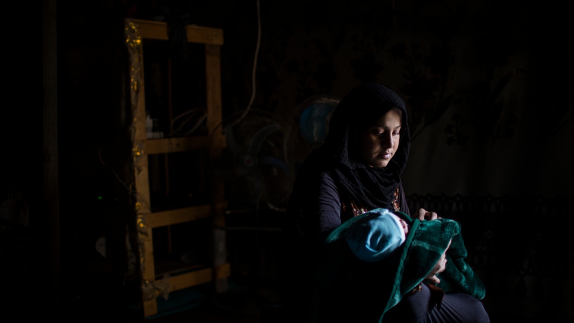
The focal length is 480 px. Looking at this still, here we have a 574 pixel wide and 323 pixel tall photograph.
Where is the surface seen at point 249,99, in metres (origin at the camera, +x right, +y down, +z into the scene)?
(-0.24, -0.40, 3.13)

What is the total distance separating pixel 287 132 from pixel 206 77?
2.03ft

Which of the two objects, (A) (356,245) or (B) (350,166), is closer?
(A) (356,245)

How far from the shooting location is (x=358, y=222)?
4.40ft

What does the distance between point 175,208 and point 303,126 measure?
90 centimetres

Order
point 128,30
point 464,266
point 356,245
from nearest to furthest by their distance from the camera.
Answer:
1. point 356,245
2. point 464,266
3. point 128,30

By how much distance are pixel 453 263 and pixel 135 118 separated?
1.71 meters

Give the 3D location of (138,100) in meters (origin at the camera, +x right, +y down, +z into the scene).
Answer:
(-0.77, -0.31, 2.49)

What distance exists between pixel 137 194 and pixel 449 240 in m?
1.72

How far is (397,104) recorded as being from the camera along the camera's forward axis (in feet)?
5.31

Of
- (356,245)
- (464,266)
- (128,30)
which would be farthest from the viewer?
(128,30)

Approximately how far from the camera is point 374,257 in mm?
1275

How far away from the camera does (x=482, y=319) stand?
1509 mm

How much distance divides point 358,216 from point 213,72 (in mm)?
1674

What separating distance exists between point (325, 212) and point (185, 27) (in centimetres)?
156

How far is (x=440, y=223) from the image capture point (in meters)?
1.37

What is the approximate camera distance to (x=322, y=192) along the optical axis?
1.57m

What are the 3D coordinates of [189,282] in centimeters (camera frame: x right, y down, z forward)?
(-57, 71, 280)

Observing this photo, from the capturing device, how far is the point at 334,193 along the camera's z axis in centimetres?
161

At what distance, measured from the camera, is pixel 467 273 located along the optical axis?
1541mm

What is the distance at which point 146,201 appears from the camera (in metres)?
2.55

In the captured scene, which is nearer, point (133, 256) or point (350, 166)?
point (350, 166)
